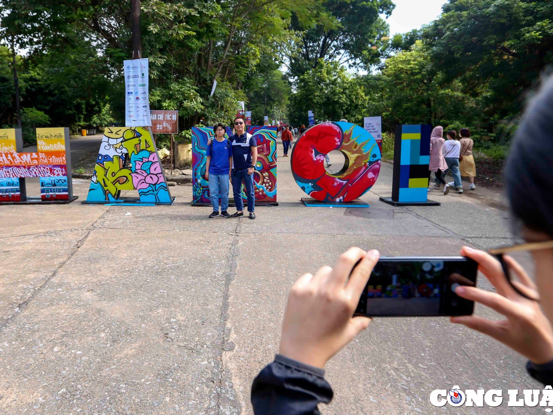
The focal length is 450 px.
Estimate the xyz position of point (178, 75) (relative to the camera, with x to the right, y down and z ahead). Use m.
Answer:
(-3.95, -5.35, 18.07)

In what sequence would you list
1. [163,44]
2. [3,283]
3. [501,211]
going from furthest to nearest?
[163,44], [3,283], [501,211]

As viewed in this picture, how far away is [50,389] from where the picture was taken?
2.98m

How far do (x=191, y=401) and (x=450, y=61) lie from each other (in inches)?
604

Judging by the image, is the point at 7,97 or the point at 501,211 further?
the point at 7,97

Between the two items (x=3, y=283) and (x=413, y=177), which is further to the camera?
(x=413, y=177)

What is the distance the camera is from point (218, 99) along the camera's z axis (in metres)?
18.8

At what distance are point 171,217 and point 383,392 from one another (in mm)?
6202

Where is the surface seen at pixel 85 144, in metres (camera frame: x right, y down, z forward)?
(-11.42, -3.77, 26.73)

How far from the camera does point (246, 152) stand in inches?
332

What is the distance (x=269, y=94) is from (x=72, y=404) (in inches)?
2096

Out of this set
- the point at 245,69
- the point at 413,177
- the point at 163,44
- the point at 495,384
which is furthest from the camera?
the point at 245,69

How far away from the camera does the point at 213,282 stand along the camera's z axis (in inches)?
195

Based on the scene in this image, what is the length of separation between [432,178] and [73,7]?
12752mm

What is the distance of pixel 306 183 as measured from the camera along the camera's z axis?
391 inches

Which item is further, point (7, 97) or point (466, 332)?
point (7, 97)

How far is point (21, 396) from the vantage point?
292 cm

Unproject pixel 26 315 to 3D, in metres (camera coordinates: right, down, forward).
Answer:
(-2.28, 0.99, 4.08)

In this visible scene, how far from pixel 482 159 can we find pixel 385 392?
54.0ft

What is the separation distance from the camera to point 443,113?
731 inches

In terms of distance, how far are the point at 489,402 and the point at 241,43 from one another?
64.8ft

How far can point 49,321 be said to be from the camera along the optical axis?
13.0 ft

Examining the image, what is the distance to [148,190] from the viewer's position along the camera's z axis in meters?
9.98
